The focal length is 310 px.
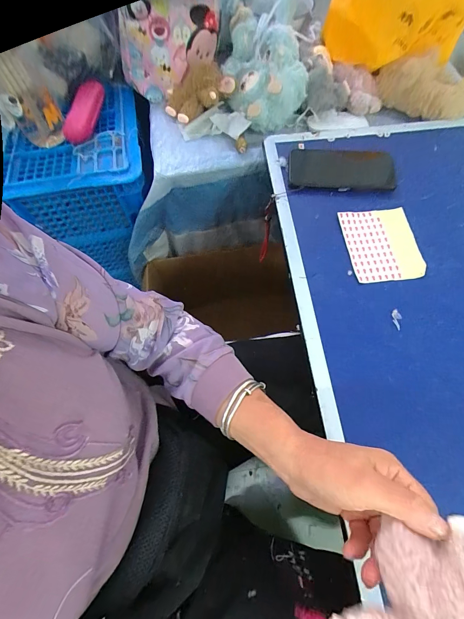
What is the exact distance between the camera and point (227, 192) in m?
0.590

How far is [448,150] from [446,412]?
0.432 meters

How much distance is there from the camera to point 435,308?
40.2 cm

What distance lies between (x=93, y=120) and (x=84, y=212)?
0.174 m

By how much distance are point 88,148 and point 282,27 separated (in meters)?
0.384

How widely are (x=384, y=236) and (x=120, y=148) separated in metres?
0.468

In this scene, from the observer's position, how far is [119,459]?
0.924 ft

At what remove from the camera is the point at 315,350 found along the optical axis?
0.378 metres

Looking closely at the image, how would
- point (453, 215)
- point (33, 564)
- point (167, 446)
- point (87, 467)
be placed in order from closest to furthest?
point (33, 564) < point (87, 467) < point (167, 446) < point (453, 215)

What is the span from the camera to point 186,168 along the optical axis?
0.534m

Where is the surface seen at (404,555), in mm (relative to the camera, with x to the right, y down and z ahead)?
(116, 165, 208)

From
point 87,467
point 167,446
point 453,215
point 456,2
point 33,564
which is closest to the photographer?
point 33,564

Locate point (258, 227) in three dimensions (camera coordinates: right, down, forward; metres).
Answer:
(0.058, -0.181, 0.681)

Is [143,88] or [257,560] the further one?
[143,88]

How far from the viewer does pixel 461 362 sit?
0.372 m

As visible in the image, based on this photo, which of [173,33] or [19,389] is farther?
[173,33]

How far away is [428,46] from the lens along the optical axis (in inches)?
23.45

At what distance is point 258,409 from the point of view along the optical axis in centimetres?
30.9

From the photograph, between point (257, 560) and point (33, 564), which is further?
point (257, 560)

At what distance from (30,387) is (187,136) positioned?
501mm

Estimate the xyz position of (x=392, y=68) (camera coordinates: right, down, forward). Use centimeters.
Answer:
(29.4, -44.1, 56.6)

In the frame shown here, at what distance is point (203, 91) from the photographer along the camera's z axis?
554mm

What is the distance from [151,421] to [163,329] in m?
0.111
